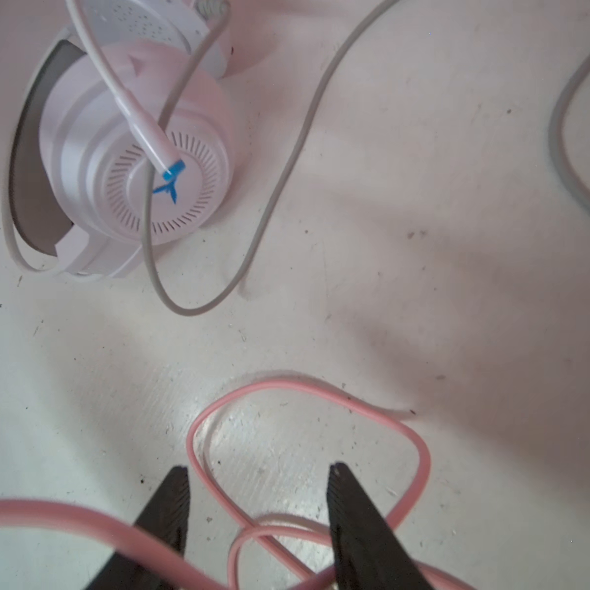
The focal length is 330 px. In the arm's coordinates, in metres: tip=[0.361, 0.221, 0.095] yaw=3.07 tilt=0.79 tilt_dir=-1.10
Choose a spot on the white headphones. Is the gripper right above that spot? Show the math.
White headphones: at (132, 168)
Spot straight below the gripper: (329, 429)
Error right in the picture ≈ -0.066 m
Error up in the picture ≈ 0.112 m
Picture right, in the arm's axes = (cos(yaw), sin(yaw)) = (cos(3.07), sin(3.07)) = (-0.997, 0.072)
Picture up, in the arm's axes = (-sin(yaw), cos(yaw)) = (-0.072, -0.997)
Move = error right × picture right + error up × picture up = -0.066 × (-0.997, 0.072) + 0.112 × (-0.072, -0.997) = (0.058, -0.116) m
New position = tip + move = (0.361, 0.221) + (0.058, -0.116) = (0.419, 0.105) m
Distance to move = √(0.058² + (-0.116)²) = 0.130 m
Lined up (within 0.02 m)? 0.130 ≥ 0.02, so no
